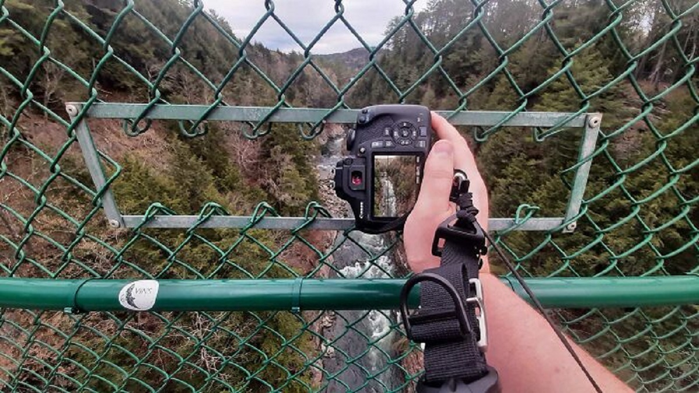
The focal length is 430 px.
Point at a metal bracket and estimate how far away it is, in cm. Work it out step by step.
Location: (317, 115)
Opposite edges: (83, 153), (590, 162)
Span in the image = √((590 - 83)² + (162 - 153)²) = 507 px
Physical span ≈ 56.1 cm
Depth = focal length · physical span / span in the image = 430 · 56.1 / 507 = 47.6 cm
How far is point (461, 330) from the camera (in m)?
0.325
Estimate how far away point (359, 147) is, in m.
0.432
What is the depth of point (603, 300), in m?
0.493
